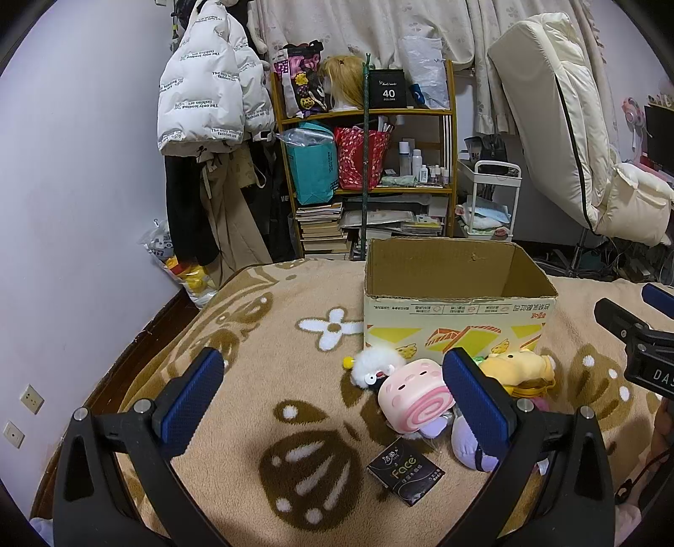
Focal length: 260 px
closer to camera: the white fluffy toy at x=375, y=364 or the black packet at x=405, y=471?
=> the black packet
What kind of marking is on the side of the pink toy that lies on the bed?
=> Spiral
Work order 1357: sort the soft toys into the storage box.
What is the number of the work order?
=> 1357
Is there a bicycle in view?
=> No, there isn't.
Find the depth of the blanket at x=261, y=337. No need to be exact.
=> 382 millimeters
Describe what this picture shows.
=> A bedroom with several soft toys and an open cardboard box on a tan patterned blanket, a full shelf and a white chair behind, and black gripper fingers in the foreground.
